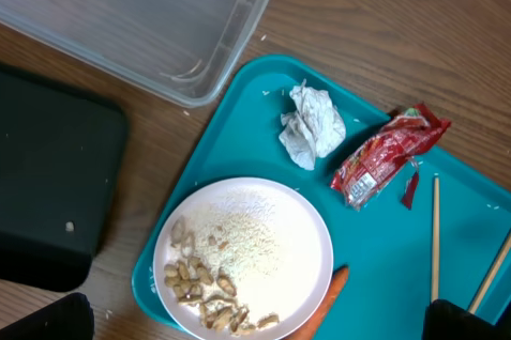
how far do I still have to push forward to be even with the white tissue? 24.6 centimeters.
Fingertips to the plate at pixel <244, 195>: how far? 26.5 centimeters.
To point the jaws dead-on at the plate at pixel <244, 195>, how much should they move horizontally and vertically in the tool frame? 1.5 centimeters to the left, 9.0 centimeters down.
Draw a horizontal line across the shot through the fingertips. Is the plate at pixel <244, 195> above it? Yes.
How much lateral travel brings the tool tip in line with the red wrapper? 15.0 centimeters to the right.
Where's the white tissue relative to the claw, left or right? Right.
